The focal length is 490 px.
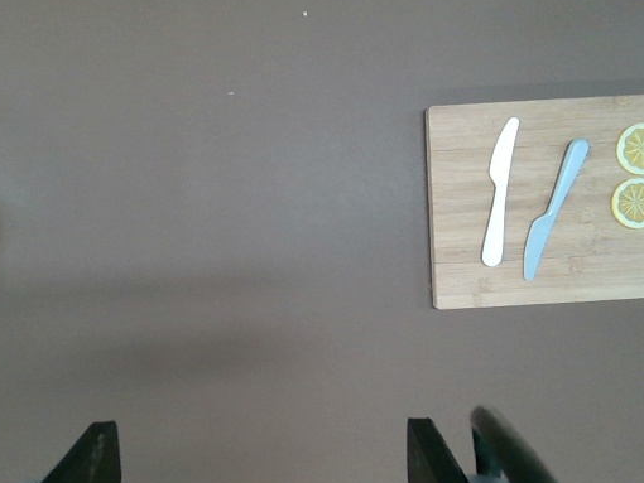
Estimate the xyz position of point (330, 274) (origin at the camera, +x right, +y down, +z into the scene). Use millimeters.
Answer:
(9, 39, 588)

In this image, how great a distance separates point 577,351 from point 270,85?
0.490 meters

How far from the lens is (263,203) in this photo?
0.581 m

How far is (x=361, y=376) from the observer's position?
0.595 m

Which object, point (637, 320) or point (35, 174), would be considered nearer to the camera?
point (35, 174)

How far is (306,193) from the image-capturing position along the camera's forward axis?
583 mm

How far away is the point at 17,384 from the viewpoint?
57.4cm

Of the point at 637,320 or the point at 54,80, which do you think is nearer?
the point at 54,80

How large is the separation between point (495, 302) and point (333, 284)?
7.55 inches

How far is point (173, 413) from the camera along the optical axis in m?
0.585

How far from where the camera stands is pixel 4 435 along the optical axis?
575mm

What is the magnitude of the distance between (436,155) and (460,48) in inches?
5.16

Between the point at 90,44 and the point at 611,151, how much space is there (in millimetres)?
624

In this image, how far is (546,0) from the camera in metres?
0.587

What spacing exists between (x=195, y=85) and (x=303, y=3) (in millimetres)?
160

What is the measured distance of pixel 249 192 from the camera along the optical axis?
57.9cm

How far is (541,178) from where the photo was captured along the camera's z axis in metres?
0.583

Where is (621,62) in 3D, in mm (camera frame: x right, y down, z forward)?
(352, -211, 594)

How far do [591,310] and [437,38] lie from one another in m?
0.376

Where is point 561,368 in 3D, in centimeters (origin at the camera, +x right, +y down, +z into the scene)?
(29.1, 15.6, 60.6)
